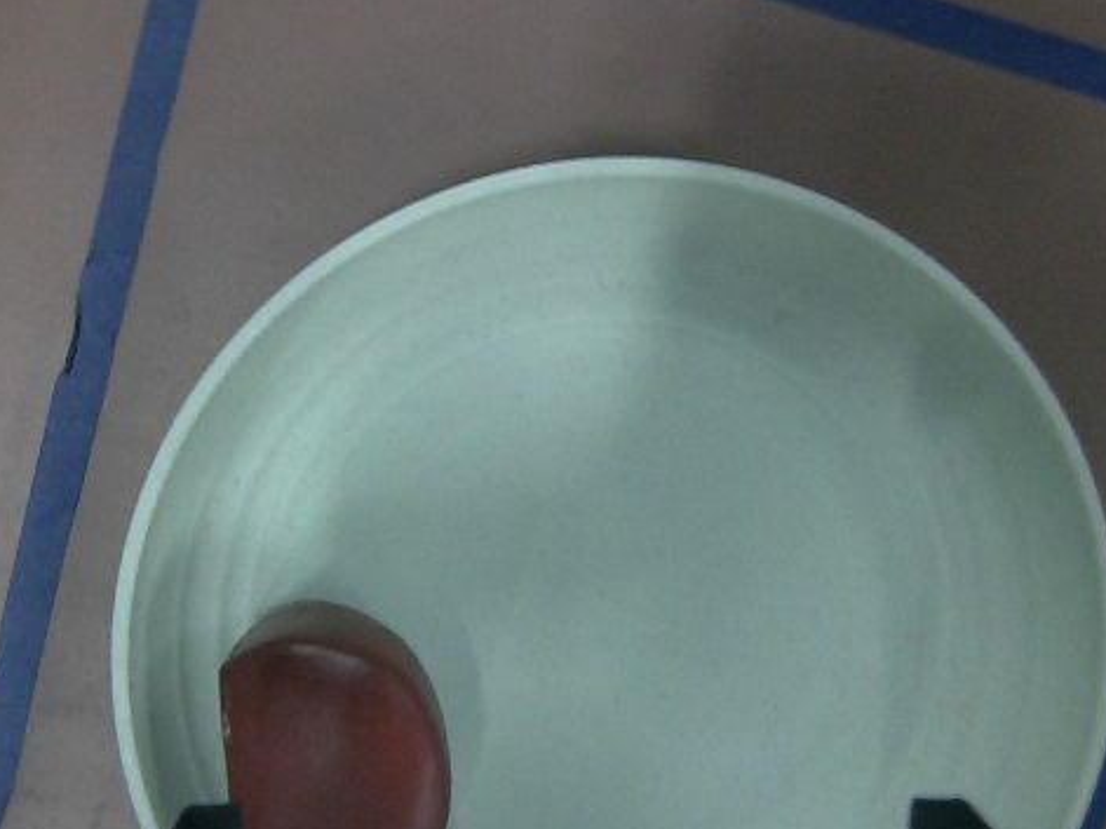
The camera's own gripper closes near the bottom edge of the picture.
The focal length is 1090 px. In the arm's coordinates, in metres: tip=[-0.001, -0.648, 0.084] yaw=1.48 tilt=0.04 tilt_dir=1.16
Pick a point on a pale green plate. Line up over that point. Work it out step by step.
Pale green plate: pixel (719, 513)
Going straight down, the gripper lands at: (527, 658)
Gap right in the picture ~ 0.042 m
Gap up in the picture ~ 0.031 m
Picture right, in the arm's axes = (cos(yaw), sin(yaw)) = (cos(1.48), sin(1.48)) = (0.091, 0.996)
Picture up, in the arm's axes = (-sin(yaw), cos(yaw)) = (-0.996, 0.091)
Move = gap right * picture right + gap up * picture up = 0.042 * (0.091, 0.996) + 0.031 * (-0.996, 0.091) = (-0.027, 0.045) m
New position = tip + move = (-0.001, -0.648) + (-0.027, 0.045) = (-0.028, -0.603) m
Distance to move = sqrt((-0.027)**2 + 0.045**2) = 0.052 m
Lined up before moving (within 0.02 m)? 0.052 >= 0.02, so no
